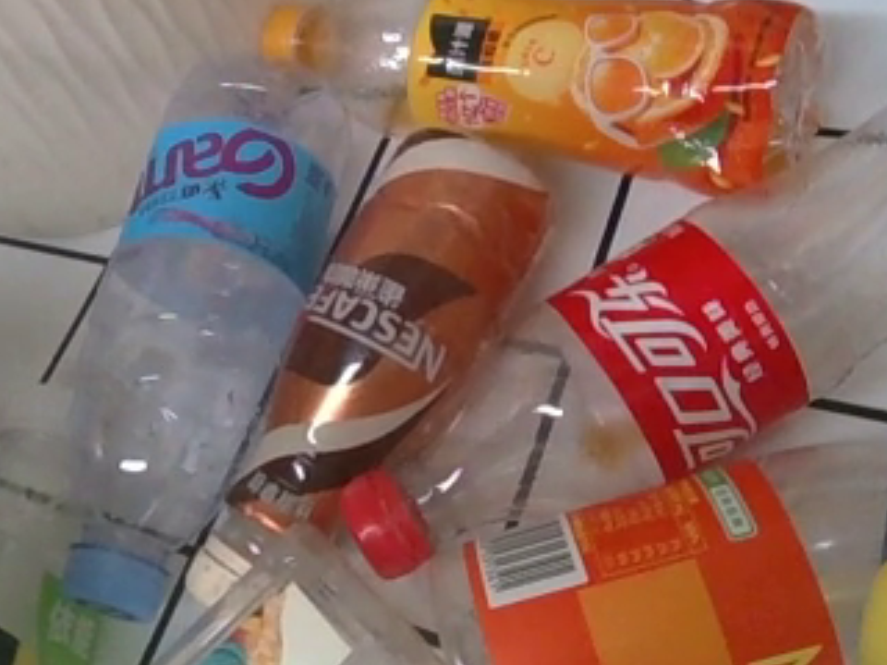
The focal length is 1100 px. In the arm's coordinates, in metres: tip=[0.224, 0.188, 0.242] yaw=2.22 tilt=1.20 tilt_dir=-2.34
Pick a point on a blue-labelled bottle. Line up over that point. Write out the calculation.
Blue-labelled bottle: at (220, 253)
Spot straight below the gripper: below the picture
Error right in the picture ≈ -0.095 m
Error up in the picture ≈ 0.189 m
Picture right, in the arm's axes = (cos(yaw), sin(yaw)) = (cos(2.22), sin(2.22)) = (-0.605, 0.797)
Picture up, in the arm's axes = (-sin(yaw), cos(yaw)) = (-0.797, -0.605)
Move = error right * picture right + error up * picture up = -0.095 * (-0.605, 0.797) + 0.189 * (-0.797, -0.605) = (-0.093, -0.190) m
Target = tip + move = (0.224, 0.188) + (-0.093, -0.190) = (0.131, -0.002) m
Length of the move = sqrt((-0.093)^2 + (-0.190)^2) = 0.212 m
Lined up to begin with (within 0.02 m)? 0.212 >= 0.02, so no
